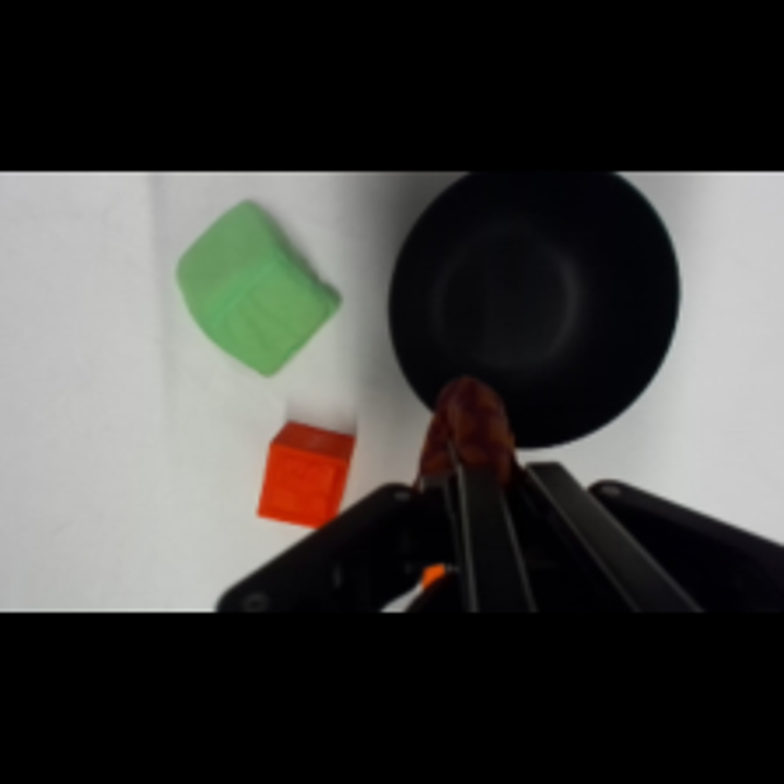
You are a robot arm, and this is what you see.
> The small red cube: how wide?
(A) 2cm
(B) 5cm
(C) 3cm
B
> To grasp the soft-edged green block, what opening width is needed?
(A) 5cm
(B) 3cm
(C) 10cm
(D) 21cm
C
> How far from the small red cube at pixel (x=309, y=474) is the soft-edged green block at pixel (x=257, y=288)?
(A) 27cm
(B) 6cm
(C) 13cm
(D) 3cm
C
